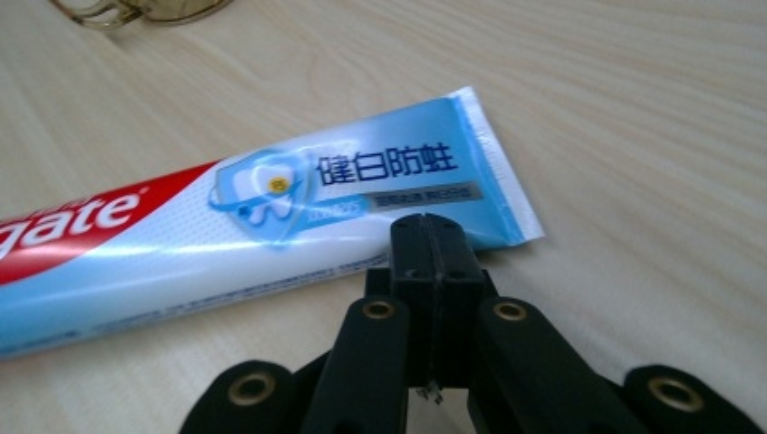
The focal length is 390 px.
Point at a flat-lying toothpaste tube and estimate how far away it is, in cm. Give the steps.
Position in the image: (263, 221)
Endpoints: (240, 156), (270, 292)
Apparent span = √((270 − 240)² + (292 − 156)²) = 139 px
True span ≈ 4.2 cm
Depth = focal length × true span ÷ apparent span = 390 × 4.2 ÷ 139 = 11.8 cm
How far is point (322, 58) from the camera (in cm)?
17.2
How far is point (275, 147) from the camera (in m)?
0.12
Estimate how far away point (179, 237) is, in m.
0.11
